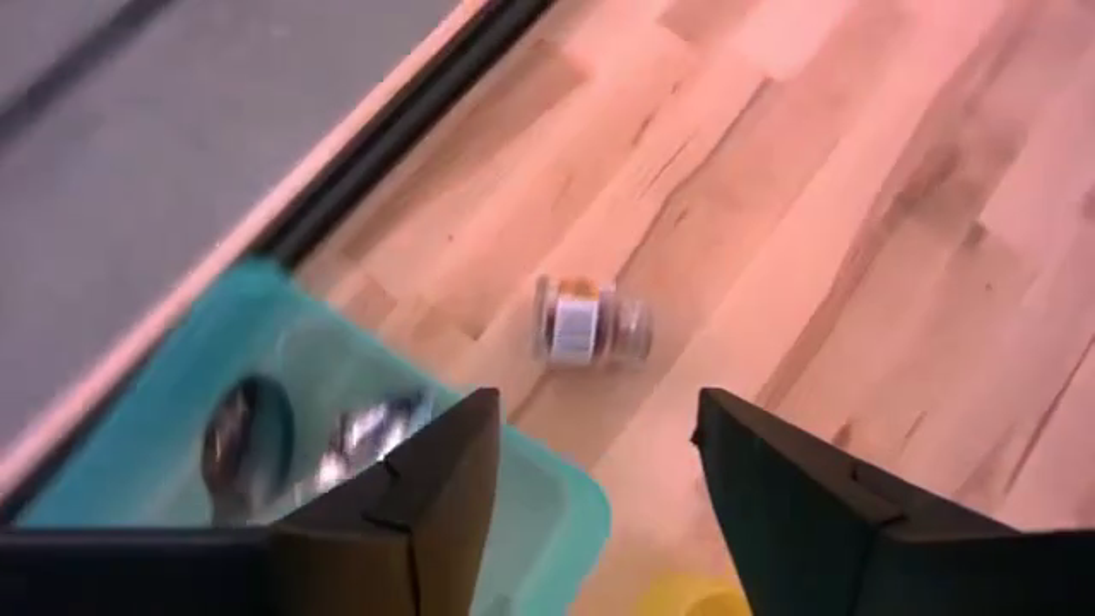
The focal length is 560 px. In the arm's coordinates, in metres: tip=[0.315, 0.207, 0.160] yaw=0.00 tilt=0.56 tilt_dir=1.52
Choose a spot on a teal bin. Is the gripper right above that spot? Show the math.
Teal bin: at (171, 411)
Where the gripper would land: (563, 425)
Offset right in the image ≈ -0.190 m
Offset up in the image ≈ 0.006 m
Image right, in the arm's axes = (cos(yaw), sin(yaw)) = (cos(0.00), sin(0.00)) = (1.000, 0.000)
Image up, in the arm's axes = (-sin(yaw), cos(yaw)) = (0.000, 1.000)
Move = offset right × image right + offset up × image up = -0.190 × (1.000, 0.000) + 0.006 × (0.000, 1.000) = (-0.190, 0.006) m
New position = tip + move = (0.315, 0.207) + (-0.190, 0.006) = (0.125, 0.213) m
Length of the move = √((-0.190)² + 0.006²) = 0.190 m
Lined up (within 0.02 m)? 0.190 ≥ 0.02, so no
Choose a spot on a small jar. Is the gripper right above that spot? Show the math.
Small jar: at (589, 322)
Where the gripper would land: (563, 425)
Offset right in the image ≈ 0.010 m
Offset up in the image ≈ 0.045 m
Image right, in the arm's axes = (cos(yaw), sin(yaw)) = (cos(0.00), sin(0.00)) = (1.000, 0.000)
Image up, in the arm's axes = (-sin(yaw), cos(yaw)) = (0.000, 1.000)
Move = offset right × image right + offset up × image up = 0.010 × (1.000, 0.000) + 0.045 × (0.000, 1.000) = (0.010, 0.045) m
New position = tip + move = (0.315, 0.207) + (0.010, 0.045) = (0.325, 0.252) m
Length of the move = √(0.010² + 0.045²) = 0.046 m
Lined up (within 0.02 m)? 0.046 ≥ 0.02, so no
